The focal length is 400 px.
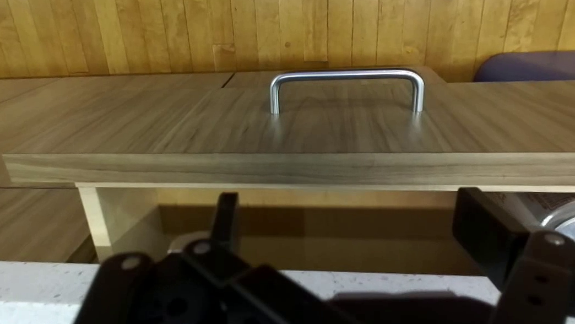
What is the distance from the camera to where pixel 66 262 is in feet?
1.021

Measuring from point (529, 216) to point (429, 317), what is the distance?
208mm

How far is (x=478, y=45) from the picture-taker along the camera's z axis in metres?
0.936

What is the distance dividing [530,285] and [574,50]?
1.025 m

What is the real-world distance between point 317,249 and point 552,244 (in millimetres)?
270

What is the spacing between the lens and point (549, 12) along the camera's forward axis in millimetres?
901

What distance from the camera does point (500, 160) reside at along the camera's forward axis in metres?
0.226

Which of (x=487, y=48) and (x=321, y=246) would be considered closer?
(x=321, y=246)

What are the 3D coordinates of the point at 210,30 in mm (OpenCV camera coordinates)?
(-186, -317, 966)

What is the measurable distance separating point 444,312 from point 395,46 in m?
0.930

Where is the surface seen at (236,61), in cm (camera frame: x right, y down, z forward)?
(-12.7, -24.7, 98.8)

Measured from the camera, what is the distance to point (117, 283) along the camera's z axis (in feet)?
0.324

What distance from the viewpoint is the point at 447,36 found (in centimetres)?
93.2

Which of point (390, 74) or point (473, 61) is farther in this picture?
point (473, 61)

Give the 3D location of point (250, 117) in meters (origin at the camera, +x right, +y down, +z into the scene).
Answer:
(-0.026, -0.032, 0.288)

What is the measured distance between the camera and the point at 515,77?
2.658 ft

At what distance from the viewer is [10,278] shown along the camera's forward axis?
0.247m

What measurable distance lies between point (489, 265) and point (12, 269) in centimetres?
27.5

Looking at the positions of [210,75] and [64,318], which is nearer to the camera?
[64,318]

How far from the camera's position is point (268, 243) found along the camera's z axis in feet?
1.247

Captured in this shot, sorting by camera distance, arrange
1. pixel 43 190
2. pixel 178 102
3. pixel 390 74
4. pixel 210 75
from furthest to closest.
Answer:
pixel 210 75, pixel 43 190, pixel 178 102, pixel 390 74

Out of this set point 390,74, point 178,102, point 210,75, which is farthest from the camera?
point 210,75

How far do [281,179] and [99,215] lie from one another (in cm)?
13.6
